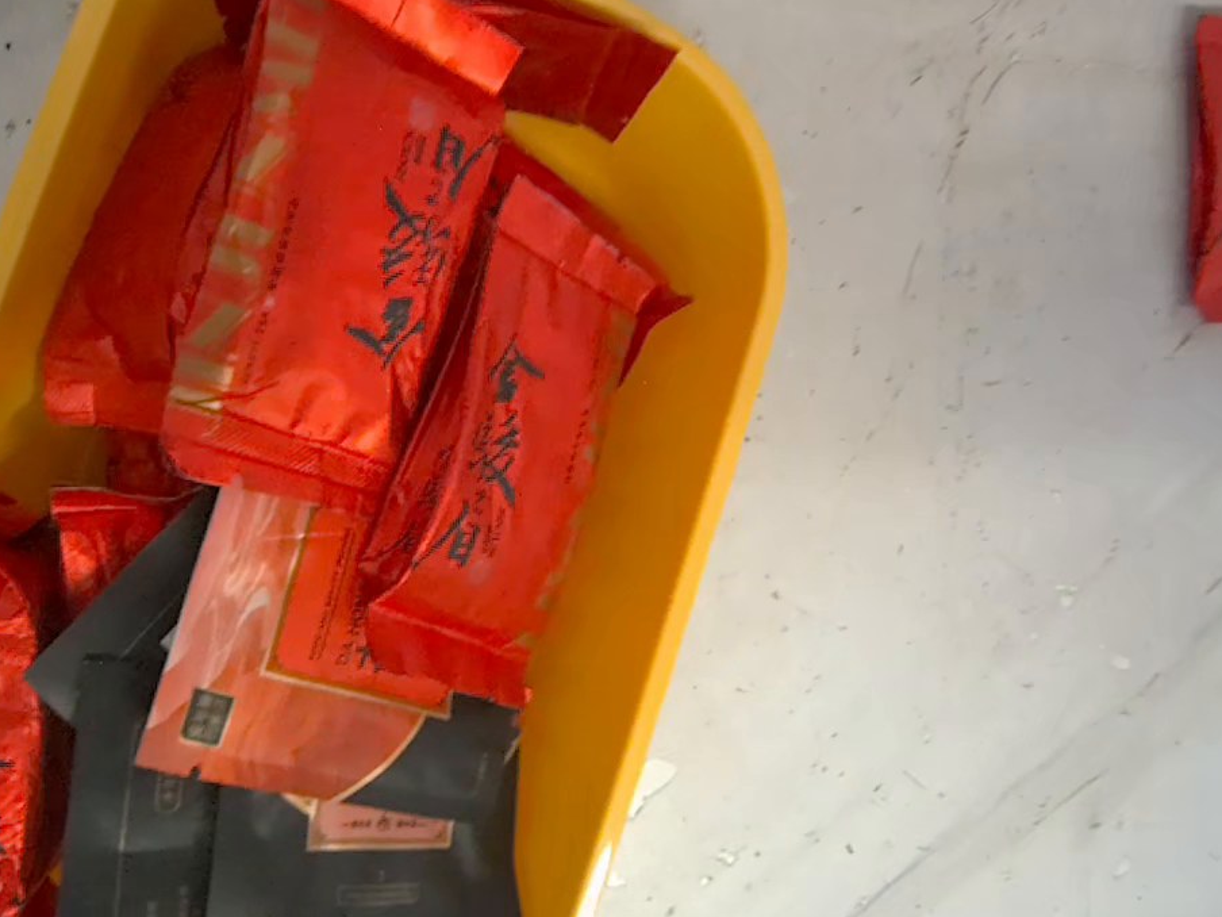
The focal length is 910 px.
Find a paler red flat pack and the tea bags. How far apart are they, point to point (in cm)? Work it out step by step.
Paler red flat pack: pixel (277, 648), depth ≈ 18.9 cm
Tea bags: pixel (372, 256), depth ≈ 18.7 cm
Offset across the image ≈ 7.8 cm
Depth offset = 18.9 - 18.7 = 0.2 cm
Distance = √(offset across the image² + depth offset²) = √(7.8² + 0.2²) = 7.8 cm
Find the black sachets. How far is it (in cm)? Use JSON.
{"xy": [331, 898], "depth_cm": 19.6}
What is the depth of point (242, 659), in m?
0.185
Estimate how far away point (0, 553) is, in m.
0.183
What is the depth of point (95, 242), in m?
0.202
